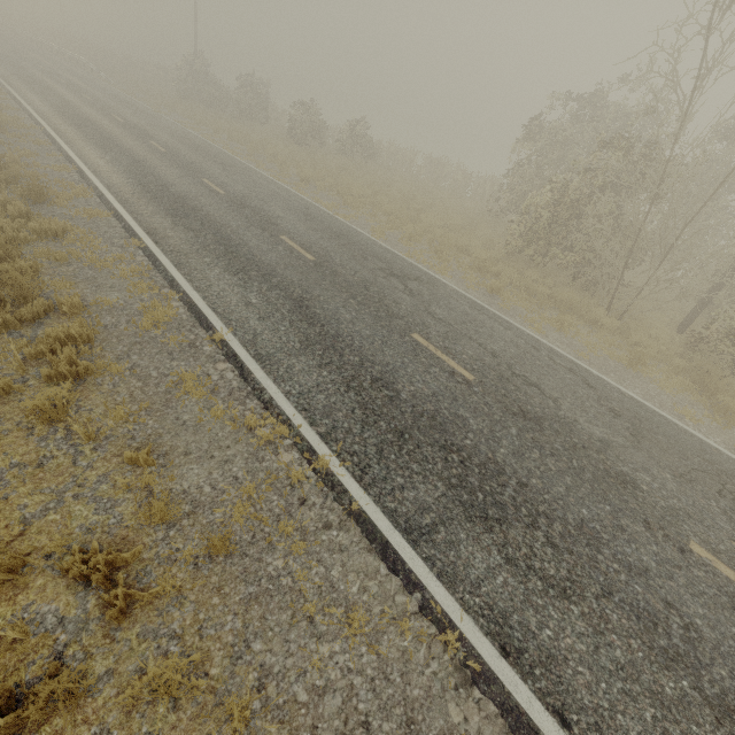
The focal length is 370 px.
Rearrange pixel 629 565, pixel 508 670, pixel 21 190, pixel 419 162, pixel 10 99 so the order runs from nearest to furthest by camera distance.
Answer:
pixel 508 670 → pixel 629 565 → pixel 21 190 → pixel 10 99 → pixel 419 162

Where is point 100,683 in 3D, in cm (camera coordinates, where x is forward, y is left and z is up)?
(320, 233, -276)

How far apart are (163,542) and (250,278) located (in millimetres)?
6405

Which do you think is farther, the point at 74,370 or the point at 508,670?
the point at 74,370

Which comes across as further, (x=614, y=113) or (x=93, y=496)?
(x=614, y=113)

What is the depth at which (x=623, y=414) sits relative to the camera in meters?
7.80

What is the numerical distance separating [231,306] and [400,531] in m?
5.79

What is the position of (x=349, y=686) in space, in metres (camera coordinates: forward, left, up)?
(3.54, 0.17, -3.07)

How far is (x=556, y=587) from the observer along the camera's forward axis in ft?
14.8

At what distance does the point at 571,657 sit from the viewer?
395cm

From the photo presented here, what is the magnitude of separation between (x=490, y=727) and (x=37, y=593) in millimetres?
4580

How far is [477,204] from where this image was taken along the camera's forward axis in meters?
22.0

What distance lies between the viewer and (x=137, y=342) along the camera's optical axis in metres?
6.70

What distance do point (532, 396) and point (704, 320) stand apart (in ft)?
40.0

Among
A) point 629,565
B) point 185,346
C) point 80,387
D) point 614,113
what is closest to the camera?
point 629,565

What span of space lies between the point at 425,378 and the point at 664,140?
16440 millimetres

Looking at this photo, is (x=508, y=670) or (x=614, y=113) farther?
(x=614, y=113)

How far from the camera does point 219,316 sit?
7.60m

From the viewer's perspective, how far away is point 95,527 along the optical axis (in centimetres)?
416

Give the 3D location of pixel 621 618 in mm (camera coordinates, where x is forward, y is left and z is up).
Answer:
(4355, -3015, -2974)

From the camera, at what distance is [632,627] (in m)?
4.30

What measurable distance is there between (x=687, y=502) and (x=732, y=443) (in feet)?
11.9

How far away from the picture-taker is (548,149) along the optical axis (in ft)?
54.3
